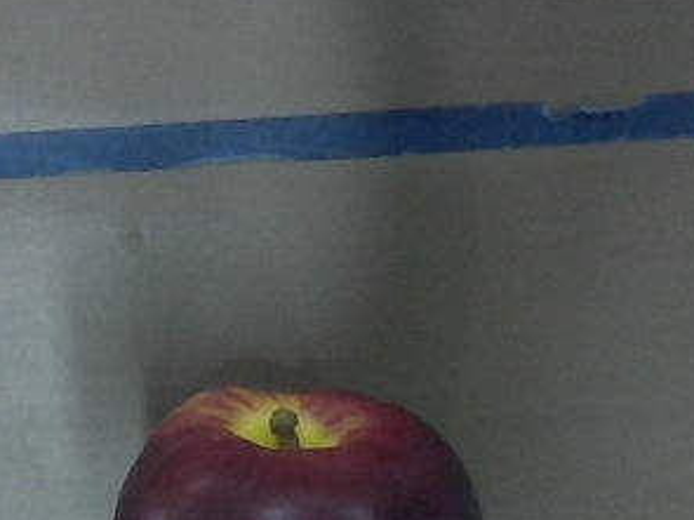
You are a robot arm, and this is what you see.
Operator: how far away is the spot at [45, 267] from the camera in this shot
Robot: 9.6 in
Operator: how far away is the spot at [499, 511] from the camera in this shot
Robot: 10.3 in
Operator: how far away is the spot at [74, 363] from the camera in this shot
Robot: 9.7 in
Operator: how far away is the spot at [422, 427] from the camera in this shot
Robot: 8.7 in
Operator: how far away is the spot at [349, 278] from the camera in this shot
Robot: 10.0 in
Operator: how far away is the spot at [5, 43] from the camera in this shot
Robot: 9.4 in
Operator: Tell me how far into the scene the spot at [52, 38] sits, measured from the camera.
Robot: 9.5 in
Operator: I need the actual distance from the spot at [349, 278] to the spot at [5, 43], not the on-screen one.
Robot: 3.7 in
